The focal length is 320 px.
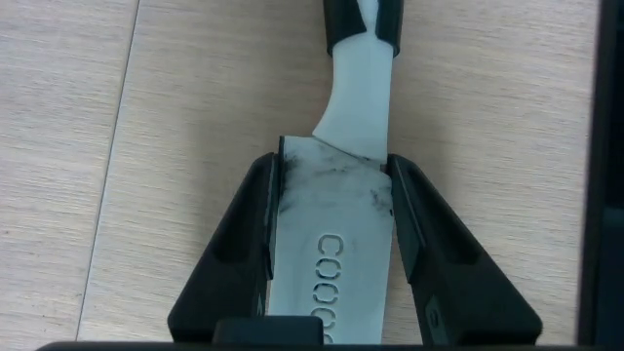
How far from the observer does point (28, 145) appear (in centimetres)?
14.0

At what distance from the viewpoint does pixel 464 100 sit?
14.4 cm

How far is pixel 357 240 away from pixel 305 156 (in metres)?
0.038

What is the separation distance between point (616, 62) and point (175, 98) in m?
0.203

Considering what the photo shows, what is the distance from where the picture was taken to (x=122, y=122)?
14.1cm

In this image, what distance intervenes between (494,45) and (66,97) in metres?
0.198

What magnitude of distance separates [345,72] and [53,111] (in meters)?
0.131

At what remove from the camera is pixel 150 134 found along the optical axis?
0.141 m

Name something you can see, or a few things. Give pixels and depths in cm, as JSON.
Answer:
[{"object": "knife", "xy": [335, 234], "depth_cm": 12.3}]

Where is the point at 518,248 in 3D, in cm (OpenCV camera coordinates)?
(9.1, 3.3, 13.8)

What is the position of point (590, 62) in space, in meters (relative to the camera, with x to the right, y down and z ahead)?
(0.131, -0.051, 0.146)

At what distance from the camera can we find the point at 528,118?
144 mm

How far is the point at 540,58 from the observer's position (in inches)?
5.79

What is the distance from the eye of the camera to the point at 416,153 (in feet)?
0.462

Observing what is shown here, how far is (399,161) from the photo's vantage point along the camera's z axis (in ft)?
0.416
